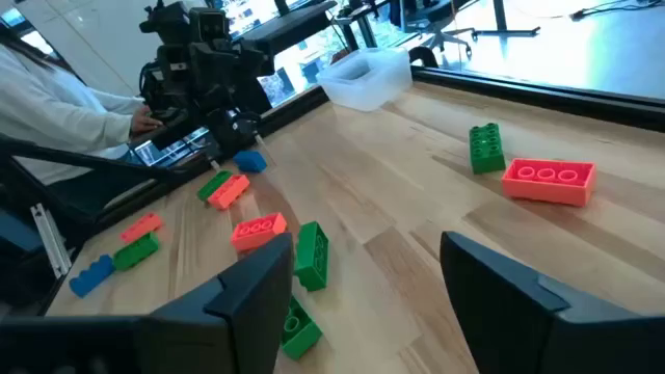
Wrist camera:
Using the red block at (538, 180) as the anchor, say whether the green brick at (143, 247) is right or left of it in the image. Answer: left
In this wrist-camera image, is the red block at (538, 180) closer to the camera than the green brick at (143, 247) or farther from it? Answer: closer
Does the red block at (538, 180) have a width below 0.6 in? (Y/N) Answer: N
